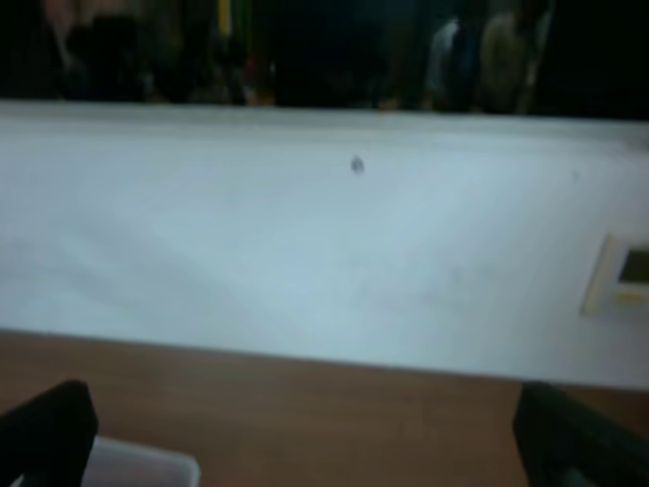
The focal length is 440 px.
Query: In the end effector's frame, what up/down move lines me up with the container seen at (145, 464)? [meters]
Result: Down by 0.321 meters
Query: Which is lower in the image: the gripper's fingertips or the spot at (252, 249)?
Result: The gripper's fingertips
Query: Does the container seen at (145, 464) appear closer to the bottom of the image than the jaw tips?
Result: Yes
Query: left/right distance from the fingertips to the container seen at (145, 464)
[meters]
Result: Left by 0.163 meters
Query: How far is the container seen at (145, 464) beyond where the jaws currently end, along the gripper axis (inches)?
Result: Approx. 9.4 inches
